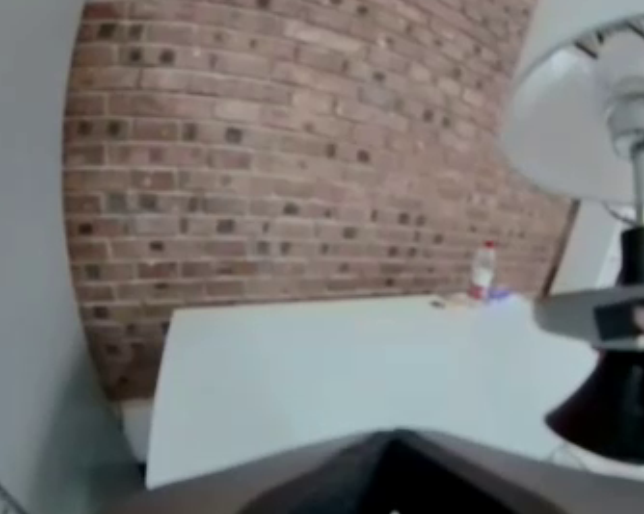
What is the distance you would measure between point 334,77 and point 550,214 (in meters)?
1.25

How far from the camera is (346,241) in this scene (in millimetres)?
911

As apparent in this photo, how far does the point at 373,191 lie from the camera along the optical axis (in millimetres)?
885

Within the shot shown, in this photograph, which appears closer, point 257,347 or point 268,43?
point 257,347

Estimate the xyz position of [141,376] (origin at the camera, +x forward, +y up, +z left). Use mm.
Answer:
(828, -352, 575)

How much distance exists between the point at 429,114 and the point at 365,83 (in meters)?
0.24

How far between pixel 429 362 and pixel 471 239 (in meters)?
0.71

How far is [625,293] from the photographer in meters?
0.09

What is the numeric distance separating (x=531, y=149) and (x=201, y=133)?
72.2 centimetres

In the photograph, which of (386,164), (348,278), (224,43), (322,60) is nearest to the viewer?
(224,43)

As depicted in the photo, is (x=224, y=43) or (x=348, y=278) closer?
(x=224, y=43)

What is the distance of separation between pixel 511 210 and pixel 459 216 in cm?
32.5

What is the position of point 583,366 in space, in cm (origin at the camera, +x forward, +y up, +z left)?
(55.0, -29.3, -69.6)

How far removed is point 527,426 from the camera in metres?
0.38

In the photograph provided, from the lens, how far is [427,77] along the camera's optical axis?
80.7 cm

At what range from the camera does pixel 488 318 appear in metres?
0.79

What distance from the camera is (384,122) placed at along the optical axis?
0.82m

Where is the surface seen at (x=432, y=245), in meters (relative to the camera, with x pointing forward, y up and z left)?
(1.025, 0.048, -0.407)

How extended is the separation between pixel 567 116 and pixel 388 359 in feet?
1.72

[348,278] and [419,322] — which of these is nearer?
[419,322]

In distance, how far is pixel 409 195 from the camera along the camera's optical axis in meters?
0.93

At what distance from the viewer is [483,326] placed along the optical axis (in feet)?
2.41

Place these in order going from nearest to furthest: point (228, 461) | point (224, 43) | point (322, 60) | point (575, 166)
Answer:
1. point (575, 166)
2. point (228, 461)
3. point (224, 43)
4. point (322, 60)
